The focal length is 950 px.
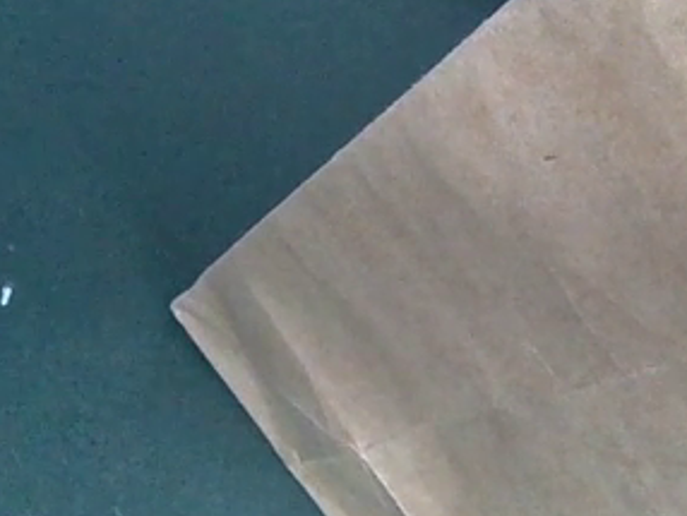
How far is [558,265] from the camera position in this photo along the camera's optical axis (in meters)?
0.150

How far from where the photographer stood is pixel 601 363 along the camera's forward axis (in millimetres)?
155

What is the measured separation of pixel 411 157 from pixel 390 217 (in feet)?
0.062

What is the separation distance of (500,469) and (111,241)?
0.489ft

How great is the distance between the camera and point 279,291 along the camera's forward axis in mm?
230

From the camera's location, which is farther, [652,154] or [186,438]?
[186,438]

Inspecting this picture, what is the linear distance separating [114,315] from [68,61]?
82 mm

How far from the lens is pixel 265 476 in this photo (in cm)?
29.0

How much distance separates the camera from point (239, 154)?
320 mm

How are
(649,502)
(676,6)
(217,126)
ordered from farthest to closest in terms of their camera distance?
(217,126) > (649,502) > (676,6)

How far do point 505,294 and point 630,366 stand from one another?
0.087 ft

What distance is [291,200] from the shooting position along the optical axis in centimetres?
20.3

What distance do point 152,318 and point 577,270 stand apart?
0.174 meters

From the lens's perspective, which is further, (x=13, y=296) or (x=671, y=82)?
(x=13, y=296)

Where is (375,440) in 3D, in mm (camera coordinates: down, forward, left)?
(45, 235, -9)

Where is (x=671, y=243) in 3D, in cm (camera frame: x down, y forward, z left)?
(-0.2, 12.8, -4.6)

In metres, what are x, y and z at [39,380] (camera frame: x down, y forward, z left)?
(0.034, 0.277, 0.083)

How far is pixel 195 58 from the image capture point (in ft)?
1.068

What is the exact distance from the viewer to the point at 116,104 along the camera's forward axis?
310 mm

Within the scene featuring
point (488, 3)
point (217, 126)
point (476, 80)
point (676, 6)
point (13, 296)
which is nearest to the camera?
point (676, 6)

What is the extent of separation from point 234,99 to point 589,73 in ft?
0.710

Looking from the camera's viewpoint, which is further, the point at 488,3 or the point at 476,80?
the point at 488,3

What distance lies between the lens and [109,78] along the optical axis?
0.312 m
